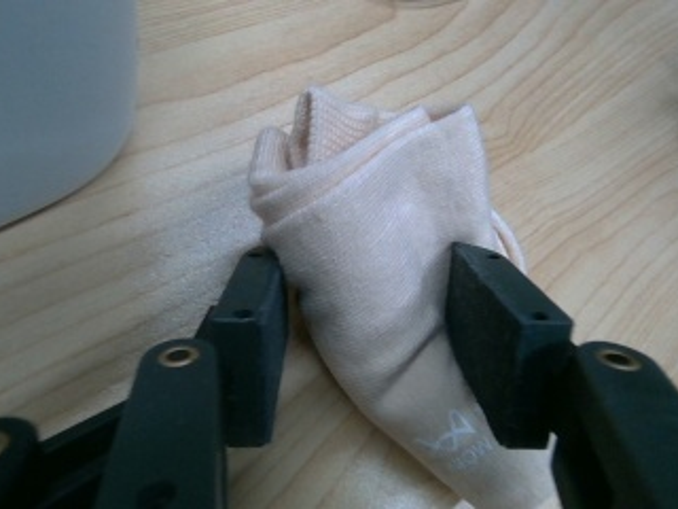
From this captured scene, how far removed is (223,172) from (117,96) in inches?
1.38

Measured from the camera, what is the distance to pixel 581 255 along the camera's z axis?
0.500 feet

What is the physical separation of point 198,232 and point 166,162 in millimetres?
22

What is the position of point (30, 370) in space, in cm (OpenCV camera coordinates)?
(-6.1, 2.3, 8.9)

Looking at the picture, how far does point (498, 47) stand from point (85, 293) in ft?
0.583

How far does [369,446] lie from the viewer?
0.343 feet

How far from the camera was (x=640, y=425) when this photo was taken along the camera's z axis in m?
0.054

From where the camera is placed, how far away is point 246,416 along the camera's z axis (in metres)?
0.071

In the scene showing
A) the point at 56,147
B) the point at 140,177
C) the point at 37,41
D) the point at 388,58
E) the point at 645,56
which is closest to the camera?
the point at 37,41

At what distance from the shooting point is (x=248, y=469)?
0.094 metres

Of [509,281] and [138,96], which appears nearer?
[509,281]

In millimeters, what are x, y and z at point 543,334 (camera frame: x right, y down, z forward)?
(30, 12, 68)

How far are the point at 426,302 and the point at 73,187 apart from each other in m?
0.082

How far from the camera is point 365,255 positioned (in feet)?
0.277

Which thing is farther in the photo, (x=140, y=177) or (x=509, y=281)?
(x=140, y=177)

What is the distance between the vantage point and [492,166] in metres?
0.157

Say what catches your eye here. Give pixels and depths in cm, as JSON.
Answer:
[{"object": "folded pale pink sock", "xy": [373, 234], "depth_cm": 8.5}]

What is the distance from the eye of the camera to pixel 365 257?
0.277 feet
